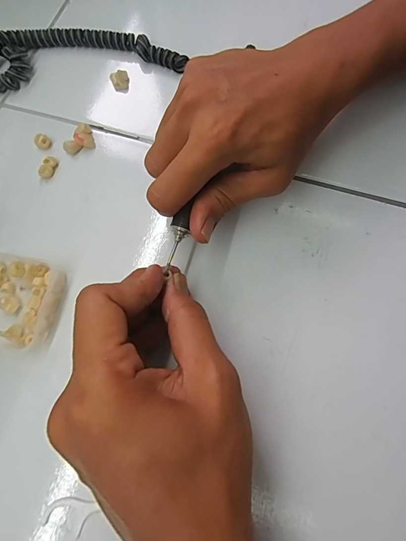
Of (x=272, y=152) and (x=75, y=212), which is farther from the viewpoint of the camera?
(x=75, y=212)

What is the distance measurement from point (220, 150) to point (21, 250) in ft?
0.54

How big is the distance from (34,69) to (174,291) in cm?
24.6

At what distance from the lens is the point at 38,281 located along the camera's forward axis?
0.791ft

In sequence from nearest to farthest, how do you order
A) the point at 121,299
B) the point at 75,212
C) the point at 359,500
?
the point at 121,299 < the point at 359,500 < the point at 75,212

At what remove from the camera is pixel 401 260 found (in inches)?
9.43

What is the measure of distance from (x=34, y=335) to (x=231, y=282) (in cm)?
12.9

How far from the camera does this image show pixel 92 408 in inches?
6.10

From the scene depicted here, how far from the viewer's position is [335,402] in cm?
23.1

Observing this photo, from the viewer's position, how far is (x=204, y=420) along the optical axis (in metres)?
0.17

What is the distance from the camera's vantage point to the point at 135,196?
25.6cm

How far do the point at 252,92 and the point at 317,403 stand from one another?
0.639ft

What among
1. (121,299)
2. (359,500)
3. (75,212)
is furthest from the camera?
(75,212)

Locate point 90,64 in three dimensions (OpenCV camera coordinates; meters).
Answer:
(-0.104, -0.189, 0.284)

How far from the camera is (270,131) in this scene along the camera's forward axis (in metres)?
0.18

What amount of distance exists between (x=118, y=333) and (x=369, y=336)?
162 millimetres

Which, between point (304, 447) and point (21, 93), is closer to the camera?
point (304, 447)

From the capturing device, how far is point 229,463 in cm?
17.0

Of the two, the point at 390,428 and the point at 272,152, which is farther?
the point at 390,428

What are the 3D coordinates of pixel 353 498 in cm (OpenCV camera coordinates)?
(8.8, 12.5, 22.6)

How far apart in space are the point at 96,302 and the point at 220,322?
9.2 cm

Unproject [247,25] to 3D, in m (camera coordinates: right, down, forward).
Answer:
(0.103, -0.573, 0.680)

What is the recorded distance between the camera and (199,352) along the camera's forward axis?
0.19 m
